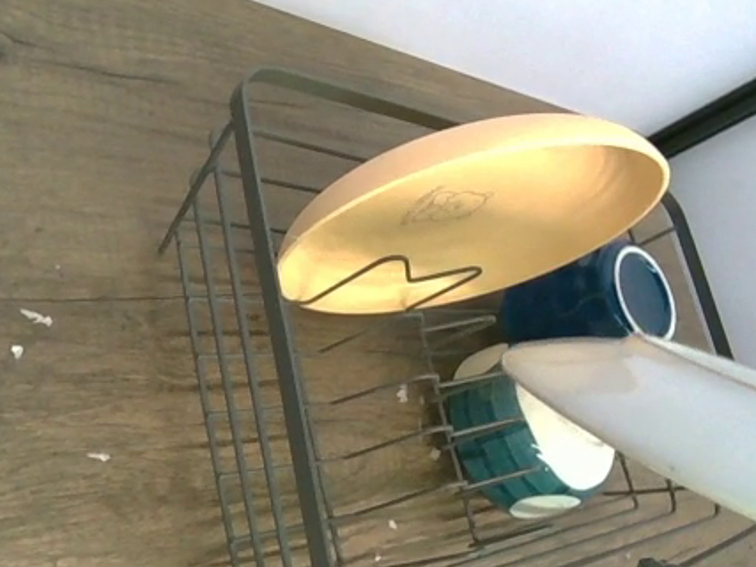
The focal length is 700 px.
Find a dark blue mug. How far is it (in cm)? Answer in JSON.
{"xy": [613, 293], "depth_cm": 44.1}
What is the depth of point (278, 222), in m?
0.433
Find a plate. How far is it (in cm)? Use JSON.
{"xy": [514, 195], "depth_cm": 37.0}
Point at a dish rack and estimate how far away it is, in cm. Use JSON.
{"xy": [365, 544], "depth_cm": 39.6}
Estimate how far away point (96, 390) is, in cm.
32.9
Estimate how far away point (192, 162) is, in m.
0.406
